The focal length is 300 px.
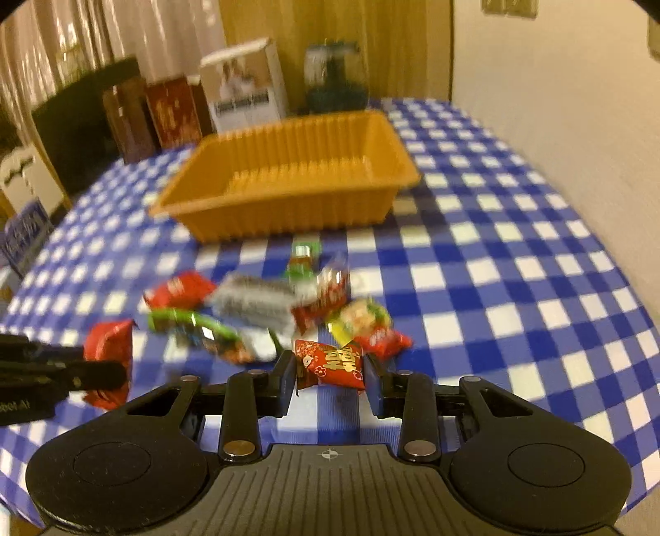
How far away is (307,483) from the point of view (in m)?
0.048

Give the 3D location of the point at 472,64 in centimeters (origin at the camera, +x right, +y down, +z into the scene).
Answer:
(29.6, -45.7, 46.5)

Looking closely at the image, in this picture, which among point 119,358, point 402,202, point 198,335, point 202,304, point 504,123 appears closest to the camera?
point 119,358

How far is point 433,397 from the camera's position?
77 millimetres

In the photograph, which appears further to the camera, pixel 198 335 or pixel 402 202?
pixel 402 202

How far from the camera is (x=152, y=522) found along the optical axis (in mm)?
32

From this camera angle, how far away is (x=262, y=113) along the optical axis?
1.682ft

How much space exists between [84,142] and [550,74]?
3.834 feet

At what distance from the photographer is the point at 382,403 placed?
8.9cm

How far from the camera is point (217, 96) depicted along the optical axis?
47.8 centimetres

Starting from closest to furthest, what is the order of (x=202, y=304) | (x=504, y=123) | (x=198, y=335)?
(x=198, y=335), (x=202, y=304), (x=504, y=123)

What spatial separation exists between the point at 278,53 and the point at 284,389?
69.3 cm

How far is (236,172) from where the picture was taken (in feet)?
1.424

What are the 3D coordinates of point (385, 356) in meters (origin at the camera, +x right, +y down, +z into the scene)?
(0.038, 0.048, 0.204)

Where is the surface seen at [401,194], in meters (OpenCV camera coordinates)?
(0.087, -0.109, 0.354)

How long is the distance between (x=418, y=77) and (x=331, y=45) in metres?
0.249

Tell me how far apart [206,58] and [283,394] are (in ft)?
2.099

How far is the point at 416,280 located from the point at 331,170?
0.745 ft

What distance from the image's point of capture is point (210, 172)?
396 mm

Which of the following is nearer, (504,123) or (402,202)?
(402,202)

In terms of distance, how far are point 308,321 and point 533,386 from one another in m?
0.177

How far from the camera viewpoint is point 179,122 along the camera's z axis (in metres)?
0.533
